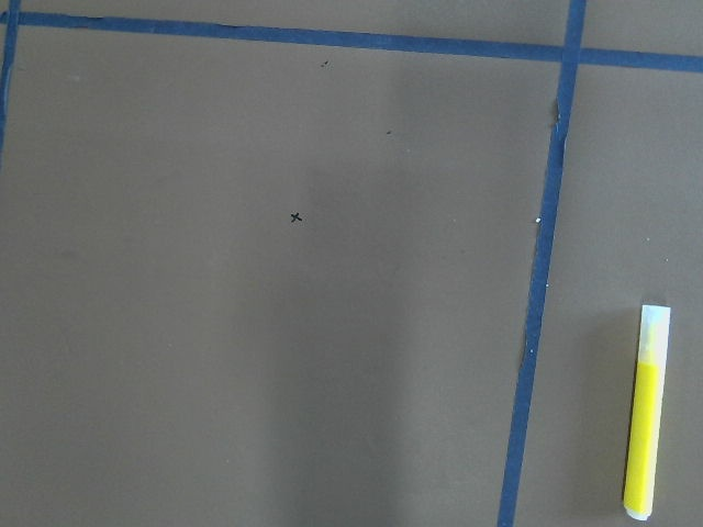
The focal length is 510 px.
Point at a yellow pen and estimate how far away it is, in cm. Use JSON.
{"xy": [638, 496], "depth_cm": 32.0}
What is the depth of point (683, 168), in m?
0.319
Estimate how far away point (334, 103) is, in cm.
34.8
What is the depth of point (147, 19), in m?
0.365
